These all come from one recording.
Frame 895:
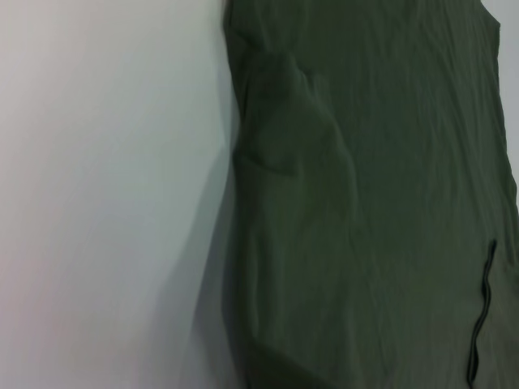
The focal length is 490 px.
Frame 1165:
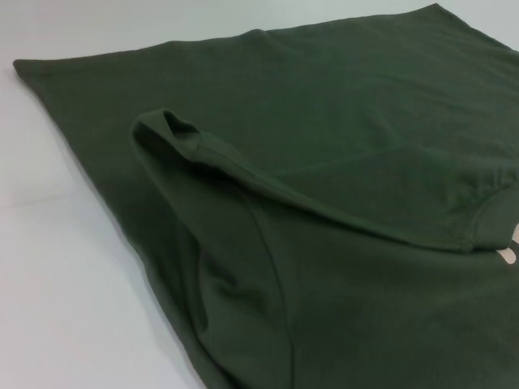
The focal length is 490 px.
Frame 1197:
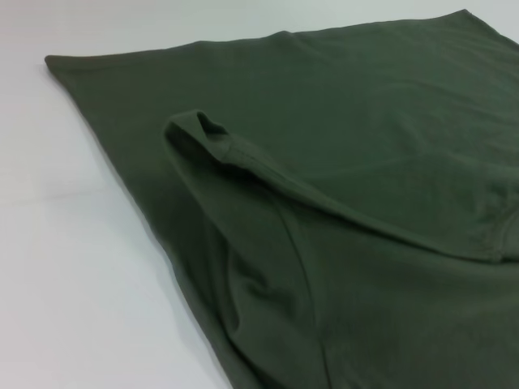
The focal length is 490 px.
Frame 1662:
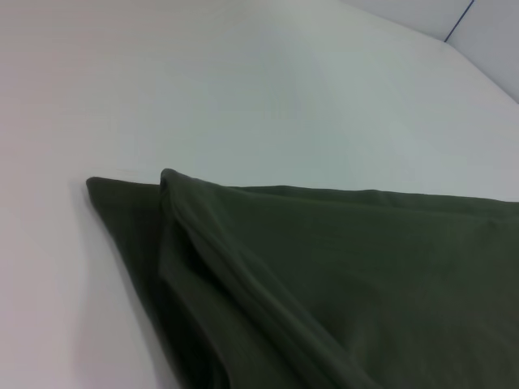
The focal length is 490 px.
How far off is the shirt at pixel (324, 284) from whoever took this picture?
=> 30.0 cm.
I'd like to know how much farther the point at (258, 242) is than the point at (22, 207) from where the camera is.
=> 5.6 cm.
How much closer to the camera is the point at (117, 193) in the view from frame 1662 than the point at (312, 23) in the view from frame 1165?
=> 27.3 cm.
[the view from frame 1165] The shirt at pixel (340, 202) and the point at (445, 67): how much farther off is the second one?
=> 18.2 cm.
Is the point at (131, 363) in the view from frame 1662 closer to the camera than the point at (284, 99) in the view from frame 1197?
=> Yes.
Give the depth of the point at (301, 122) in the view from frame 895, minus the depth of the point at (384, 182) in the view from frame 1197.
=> -8.9 cm.
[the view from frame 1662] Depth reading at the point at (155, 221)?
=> 27.8 cm.
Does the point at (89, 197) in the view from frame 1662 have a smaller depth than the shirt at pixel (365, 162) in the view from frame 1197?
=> Yes.
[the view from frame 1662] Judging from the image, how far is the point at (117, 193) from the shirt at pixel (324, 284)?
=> 13.4 cm.
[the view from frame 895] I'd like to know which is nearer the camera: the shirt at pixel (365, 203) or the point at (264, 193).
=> The point at (264, 193).
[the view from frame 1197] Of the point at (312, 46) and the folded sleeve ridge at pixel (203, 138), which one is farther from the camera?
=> The point at (312, 46).
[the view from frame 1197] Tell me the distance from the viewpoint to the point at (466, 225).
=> 31.6 cm.
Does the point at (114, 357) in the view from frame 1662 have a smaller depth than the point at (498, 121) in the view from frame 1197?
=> Yes.
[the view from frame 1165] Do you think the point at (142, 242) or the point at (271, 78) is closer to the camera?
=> The point at (142, 242).
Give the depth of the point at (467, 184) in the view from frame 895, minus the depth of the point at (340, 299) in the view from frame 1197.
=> 23.4 cm.
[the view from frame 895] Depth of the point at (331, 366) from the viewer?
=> 24.9 cm.
